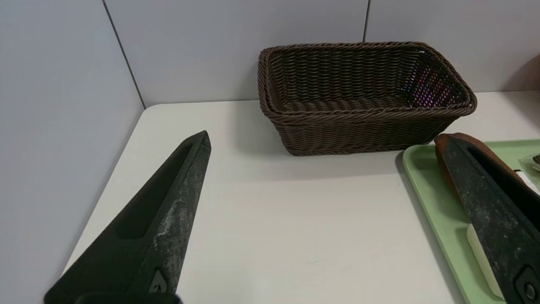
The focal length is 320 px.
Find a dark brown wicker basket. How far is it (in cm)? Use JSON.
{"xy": [357, 97], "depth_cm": 58.9}
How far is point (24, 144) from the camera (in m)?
0.308
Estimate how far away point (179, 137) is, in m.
0.520
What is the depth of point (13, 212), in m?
0.291
